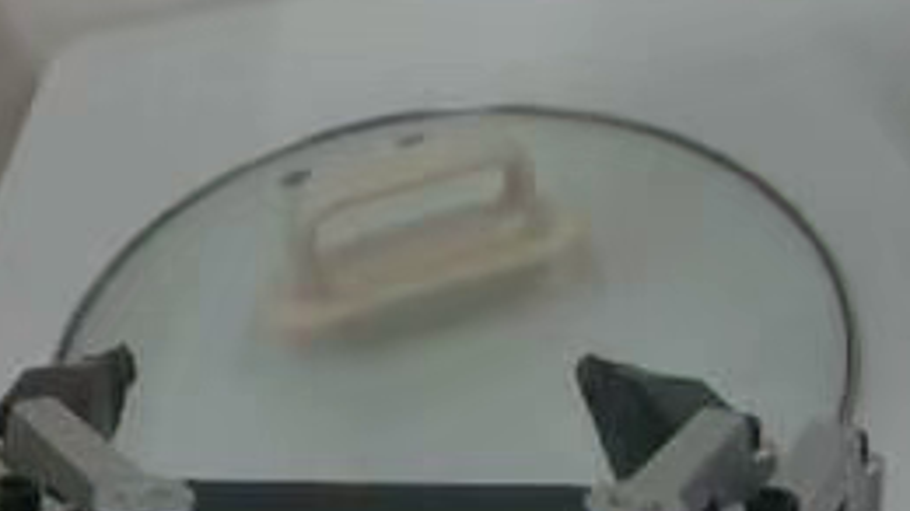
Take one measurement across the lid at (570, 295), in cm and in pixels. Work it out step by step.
Physical size ≈ 28.3 cm
Endpoints: (89, 295), (845, 295)
Size in the image = 845 - 89 = 756 px
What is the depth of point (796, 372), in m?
0.365
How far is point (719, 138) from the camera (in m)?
0.481
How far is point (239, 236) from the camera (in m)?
0.481
